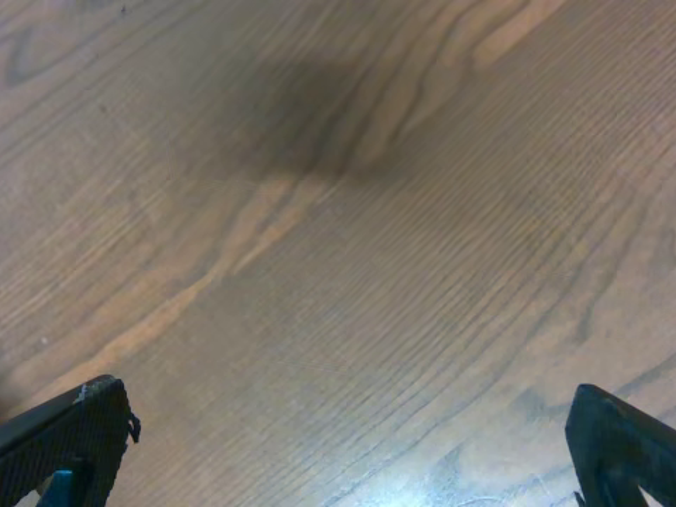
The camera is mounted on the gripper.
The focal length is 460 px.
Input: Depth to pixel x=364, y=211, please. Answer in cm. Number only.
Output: 31.7
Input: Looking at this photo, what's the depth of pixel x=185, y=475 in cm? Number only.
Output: 30.9
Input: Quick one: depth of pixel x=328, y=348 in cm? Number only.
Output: 30.7
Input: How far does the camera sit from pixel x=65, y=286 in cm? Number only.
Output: 34.4
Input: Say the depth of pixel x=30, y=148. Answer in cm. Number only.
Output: 36.7
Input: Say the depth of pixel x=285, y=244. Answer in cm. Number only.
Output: 32.2
